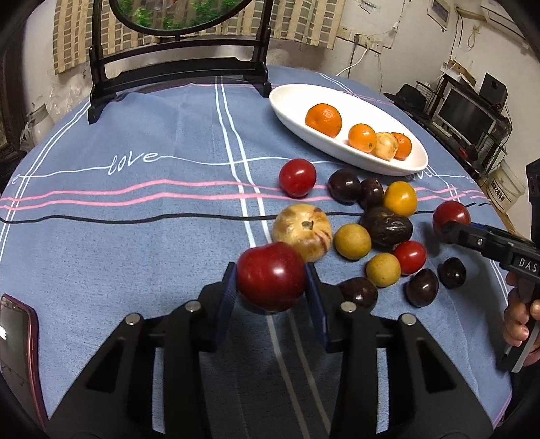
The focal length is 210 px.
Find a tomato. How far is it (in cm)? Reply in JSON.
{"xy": [297, 174], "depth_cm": 16.4}
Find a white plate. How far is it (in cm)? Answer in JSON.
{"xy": [291, 101], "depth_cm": 29.3}
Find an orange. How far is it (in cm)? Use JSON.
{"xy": [323, 118], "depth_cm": 21.2}
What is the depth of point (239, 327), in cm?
10.5
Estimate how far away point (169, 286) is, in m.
0.111
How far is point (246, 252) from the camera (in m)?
0.109
